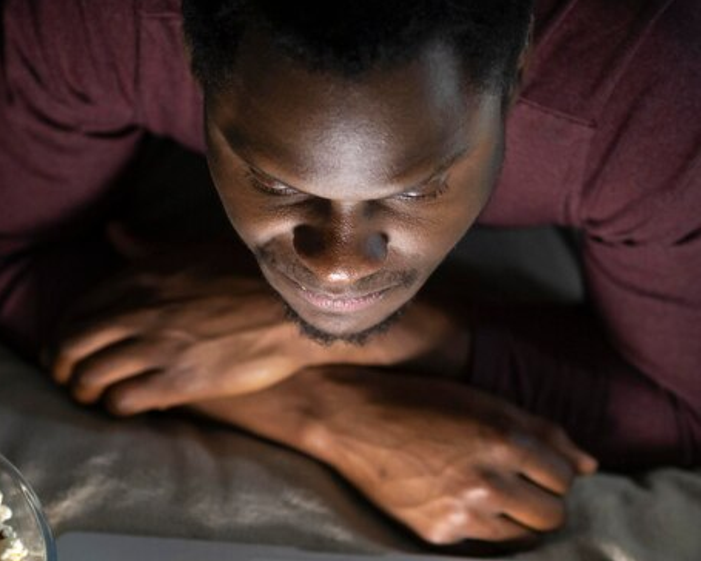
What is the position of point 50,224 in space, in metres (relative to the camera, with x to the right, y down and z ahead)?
(-0.24, -0.04, 1.30)

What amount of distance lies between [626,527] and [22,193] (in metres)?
0.52

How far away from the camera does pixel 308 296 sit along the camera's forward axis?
109cm

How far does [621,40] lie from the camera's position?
1111 millimetres

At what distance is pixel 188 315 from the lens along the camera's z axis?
4.14 ft

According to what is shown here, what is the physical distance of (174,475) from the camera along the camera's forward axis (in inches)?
47.2

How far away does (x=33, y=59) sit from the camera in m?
1.18

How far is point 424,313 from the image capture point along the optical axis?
129 centimetres

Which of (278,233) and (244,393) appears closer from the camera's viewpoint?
(278,233)

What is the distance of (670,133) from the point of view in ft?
3.73

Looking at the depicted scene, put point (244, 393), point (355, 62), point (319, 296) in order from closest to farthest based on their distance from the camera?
point (355, 62) → point (319, 296) → point (244, 393)

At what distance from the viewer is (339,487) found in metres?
1.24

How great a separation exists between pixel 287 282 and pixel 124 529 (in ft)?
0.74

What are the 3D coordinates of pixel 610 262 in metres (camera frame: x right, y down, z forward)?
(0.19, -0.01, 1.25)

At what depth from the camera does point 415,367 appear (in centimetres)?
129

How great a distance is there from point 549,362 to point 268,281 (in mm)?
262

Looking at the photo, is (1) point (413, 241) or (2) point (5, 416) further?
(2) point (5, 416)

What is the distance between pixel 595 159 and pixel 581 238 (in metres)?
0.20

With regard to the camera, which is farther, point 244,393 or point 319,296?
point 244,393

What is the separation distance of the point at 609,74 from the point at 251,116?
0.29 metres

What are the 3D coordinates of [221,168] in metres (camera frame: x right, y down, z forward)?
(-0.08, -0.07, 1.02)

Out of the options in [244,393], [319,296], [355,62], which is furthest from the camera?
[244,393]

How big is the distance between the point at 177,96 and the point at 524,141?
0.82 ft
